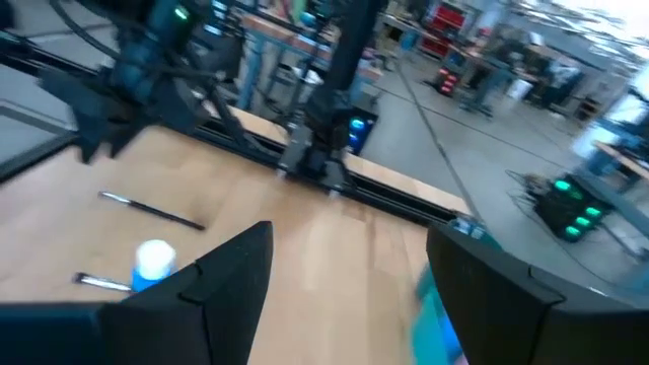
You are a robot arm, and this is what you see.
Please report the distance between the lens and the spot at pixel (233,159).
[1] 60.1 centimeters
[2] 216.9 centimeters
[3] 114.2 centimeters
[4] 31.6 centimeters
1
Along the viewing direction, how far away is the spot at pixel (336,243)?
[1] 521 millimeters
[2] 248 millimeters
1
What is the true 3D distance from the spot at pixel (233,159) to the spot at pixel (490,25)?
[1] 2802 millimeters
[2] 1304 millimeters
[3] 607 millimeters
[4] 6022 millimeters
4
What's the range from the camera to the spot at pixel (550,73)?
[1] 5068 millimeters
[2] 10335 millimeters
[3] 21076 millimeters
1
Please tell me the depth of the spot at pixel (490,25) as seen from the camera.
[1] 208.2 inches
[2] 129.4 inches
1
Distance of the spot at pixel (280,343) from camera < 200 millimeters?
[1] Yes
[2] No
2
